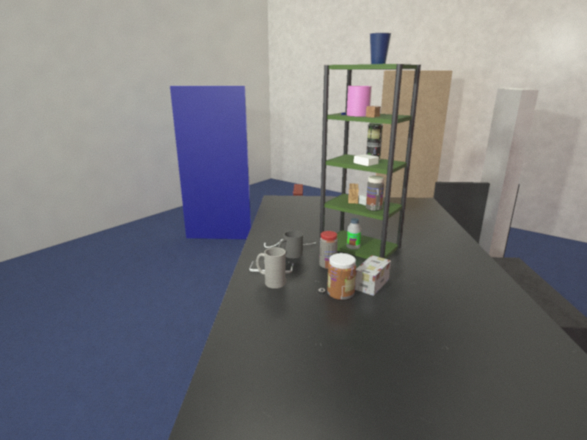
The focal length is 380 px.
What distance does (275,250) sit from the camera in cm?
125.8

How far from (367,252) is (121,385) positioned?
4.429 ft

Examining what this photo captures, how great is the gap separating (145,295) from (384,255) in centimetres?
183.1

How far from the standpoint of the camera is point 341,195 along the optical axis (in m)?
1.57

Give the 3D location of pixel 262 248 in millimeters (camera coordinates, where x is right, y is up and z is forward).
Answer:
(-123, -112, 1519)

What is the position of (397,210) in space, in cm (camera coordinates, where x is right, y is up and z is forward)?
(38.4, 3.4, 142.0)

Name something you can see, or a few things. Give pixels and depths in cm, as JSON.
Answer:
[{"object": "cube", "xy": [373, 111], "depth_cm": 128.1}, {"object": "jar", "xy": [375, 193], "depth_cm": 136.2}, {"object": "mug", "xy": [293, 243], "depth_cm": 141.5}]

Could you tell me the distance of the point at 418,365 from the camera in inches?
35.78

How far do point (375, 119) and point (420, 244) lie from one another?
57.5 centimetres

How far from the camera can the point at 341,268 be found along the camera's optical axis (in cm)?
113.4

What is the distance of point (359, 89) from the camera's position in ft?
4.23

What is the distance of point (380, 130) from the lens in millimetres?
1375

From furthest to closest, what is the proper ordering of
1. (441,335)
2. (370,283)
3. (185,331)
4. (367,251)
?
(185,331), (367,251), (370,283), (441,335)

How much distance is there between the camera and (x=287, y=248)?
4.685 feet

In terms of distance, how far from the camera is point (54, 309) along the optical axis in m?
2.43

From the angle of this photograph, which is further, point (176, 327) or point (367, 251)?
point (176, 327)

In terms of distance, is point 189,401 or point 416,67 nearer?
point 189,401

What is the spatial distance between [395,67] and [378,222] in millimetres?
781
